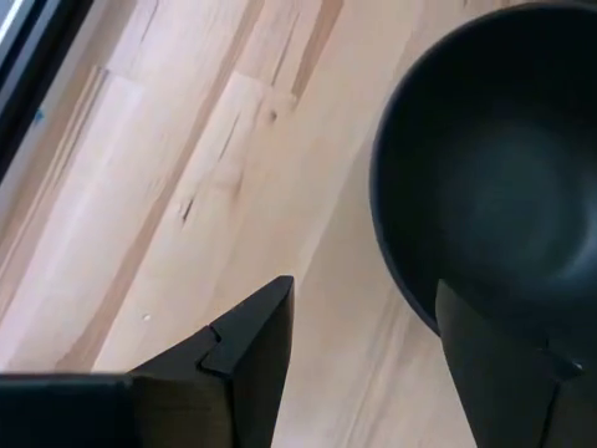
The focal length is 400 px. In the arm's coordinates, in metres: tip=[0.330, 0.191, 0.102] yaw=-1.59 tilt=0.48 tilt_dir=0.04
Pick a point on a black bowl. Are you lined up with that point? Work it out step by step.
Black bowl: at (550, 188)
Going straight down, the gripper lands at: (361, 288)
Offset right in the image ≈ 0.101 m
Offset up in the image ≈ 0.053 m
Image right, in the arm's axes = (cos(yaw), sin(yaw)) = (cos(-1.59), sin(-1.59)) = (-0.019, -1.000)
Image up, in the arm's axes = (-sin(yaw), cos(yaw)) = (1.000, -0.019)
Move = offset right × image right + offset up × image up = 0.101 × (-0.019, -1.000) + 0.053 × (1.000, -0.019) = (0.051, -0.102) m
Goal = tip + move = (0.330, 0.191) + (0.051, -0.102) = (0.381, 0.089) m
Length of the move = √(0.051² + (-0.102)²) = 0.114 m
Lined up (within 0.02 m)? 0.114 ≥ 0.02, so no
